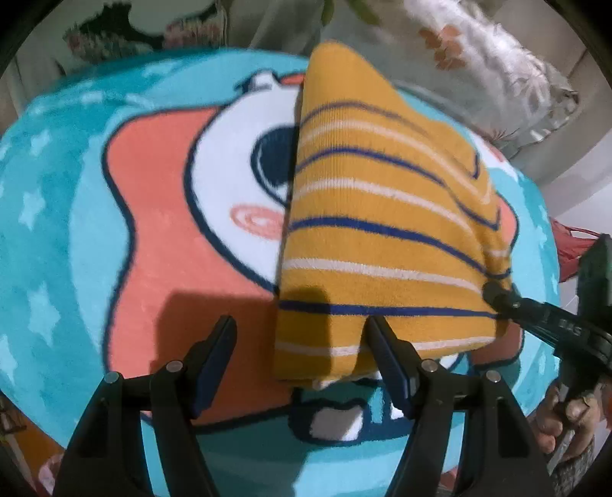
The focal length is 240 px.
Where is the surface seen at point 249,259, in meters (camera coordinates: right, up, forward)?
(-0.035, 0.000, 0.152)

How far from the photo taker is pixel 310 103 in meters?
0.147

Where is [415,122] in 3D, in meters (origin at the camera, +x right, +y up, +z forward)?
(0.096, 0.116, 0.159)

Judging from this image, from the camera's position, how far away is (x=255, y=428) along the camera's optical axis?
0.121m

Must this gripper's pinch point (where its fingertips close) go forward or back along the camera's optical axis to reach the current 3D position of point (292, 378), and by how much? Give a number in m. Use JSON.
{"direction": "back", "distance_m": 0.023}

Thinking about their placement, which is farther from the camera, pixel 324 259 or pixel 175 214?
pixel 175 214

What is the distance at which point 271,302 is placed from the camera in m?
0.148

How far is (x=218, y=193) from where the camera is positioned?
16.0 cm

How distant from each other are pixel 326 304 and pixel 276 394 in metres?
0.076

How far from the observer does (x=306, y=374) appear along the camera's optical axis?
10.4 cm

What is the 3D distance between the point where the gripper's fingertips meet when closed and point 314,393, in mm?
55

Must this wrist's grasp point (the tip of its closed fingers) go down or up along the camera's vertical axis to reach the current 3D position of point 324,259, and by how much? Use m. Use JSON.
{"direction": "up", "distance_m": 0.034}

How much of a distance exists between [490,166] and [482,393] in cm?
38.6

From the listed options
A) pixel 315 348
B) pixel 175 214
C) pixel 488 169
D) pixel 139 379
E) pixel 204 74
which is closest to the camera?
pixel 139 379

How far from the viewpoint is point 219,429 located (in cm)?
11.5

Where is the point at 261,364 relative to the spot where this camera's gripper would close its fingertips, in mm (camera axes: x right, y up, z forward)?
(-25, -32, 5)

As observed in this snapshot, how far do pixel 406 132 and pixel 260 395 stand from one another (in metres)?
0.200

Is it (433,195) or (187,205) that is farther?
(187,205)

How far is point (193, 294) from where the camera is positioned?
0.451 feet

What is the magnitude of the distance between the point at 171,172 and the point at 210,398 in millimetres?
163

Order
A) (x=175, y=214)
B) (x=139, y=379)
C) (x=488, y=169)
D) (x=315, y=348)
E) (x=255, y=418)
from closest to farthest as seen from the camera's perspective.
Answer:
1. (x=139, y=379)
2. (x=315, y=348)
3. (x=255, y=418)
4. (x=175, y=214)
5. (x=488, y=169)

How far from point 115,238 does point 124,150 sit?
8.9cm

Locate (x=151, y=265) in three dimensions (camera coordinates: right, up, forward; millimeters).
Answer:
(-102, -5, 136)

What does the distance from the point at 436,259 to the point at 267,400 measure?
0.134 m

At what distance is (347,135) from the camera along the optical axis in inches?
4.91

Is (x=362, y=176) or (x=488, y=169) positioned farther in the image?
(x=488, y=169)

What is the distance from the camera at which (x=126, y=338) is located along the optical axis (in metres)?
0.117
